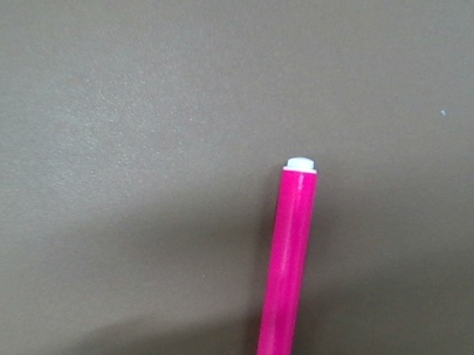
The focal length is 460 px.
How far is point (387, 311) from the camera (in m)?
0.213
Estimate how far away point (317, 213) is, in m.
0.207
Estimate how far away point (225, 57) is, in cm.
19.8
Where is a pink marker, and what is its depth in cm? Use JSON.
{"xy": [300, 175], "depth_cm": 18.8}
